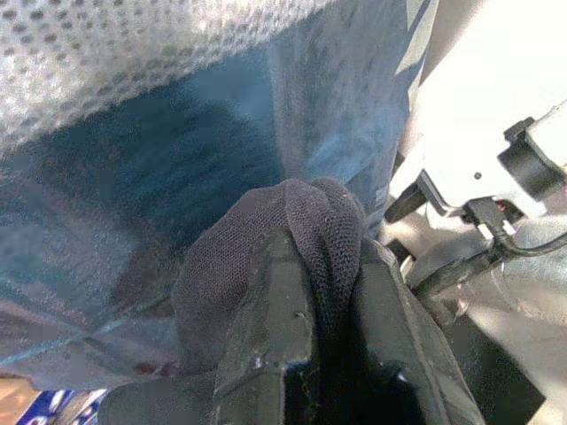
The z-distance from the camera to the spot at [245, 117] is 24.0 cm.
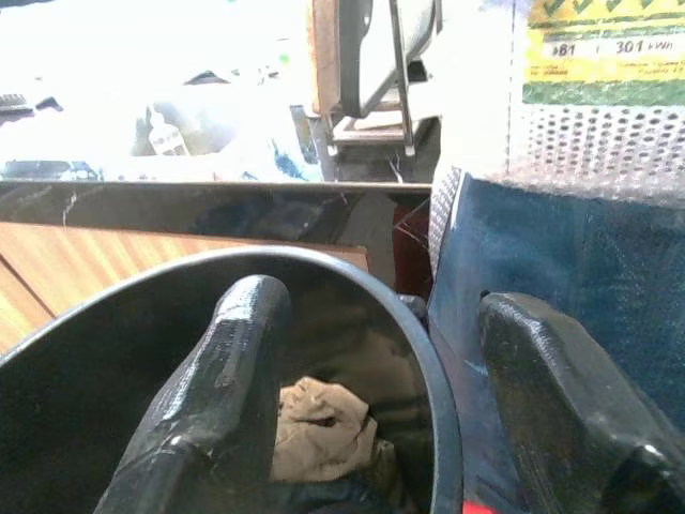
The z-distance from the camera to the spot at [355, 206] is 51.6 cm.
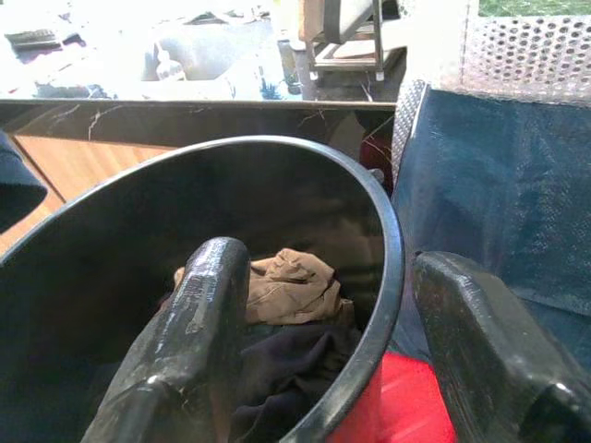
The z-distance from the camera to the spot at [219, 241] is 9.0 cm.
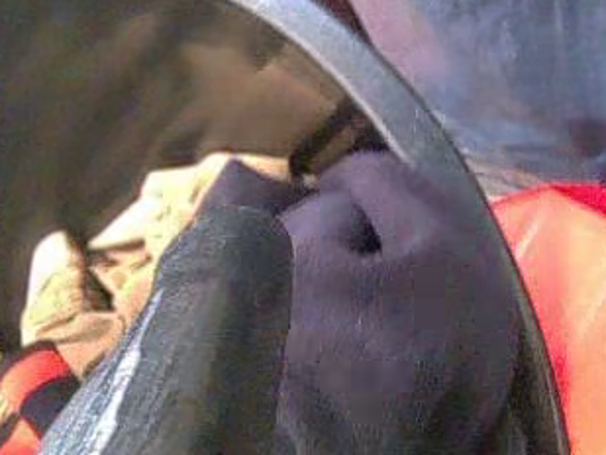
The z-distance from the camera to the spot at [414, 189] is 13.9 cm.
